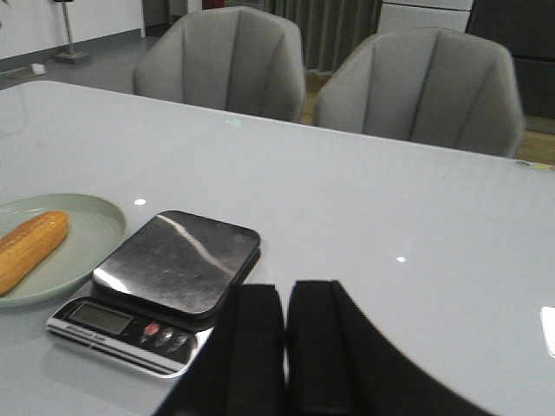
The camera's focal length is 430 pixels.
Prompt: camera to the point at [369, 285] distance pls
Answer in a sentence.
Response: From the viewpoint of this photo, the point at [369, 285] is 484 millimetres away.

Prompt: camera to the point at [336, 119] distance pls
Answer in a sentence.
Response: From the viewpoint of this photo, the point at [336, 119] is 1103 millimetres away.

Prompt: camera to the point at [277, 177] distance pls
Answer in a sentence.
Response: From the viewpoint of this photo, the point at [277, 177] is 699 millimetres away.

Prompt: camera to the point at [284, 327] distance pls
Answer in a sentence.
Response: From the viewpoint of this photo, the point at [284, 327] is 96 millimetres away.

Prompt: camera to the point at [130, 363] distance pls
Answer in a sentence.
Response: From the viewpoint of this photo, the point at [130, 363] is 356 millimetres away.

